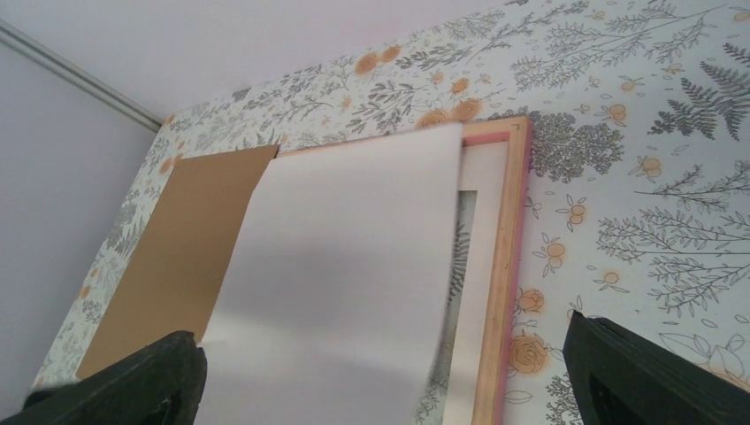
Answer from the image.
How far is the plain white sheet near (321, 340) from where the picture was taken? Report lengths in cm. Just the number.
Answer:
37.9
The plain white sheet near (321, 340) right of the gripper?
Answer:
No.
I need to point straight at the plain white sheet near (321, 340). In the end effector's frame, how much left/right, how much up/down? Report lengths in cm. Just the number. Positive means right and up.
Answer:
(-6.3, -20.3)
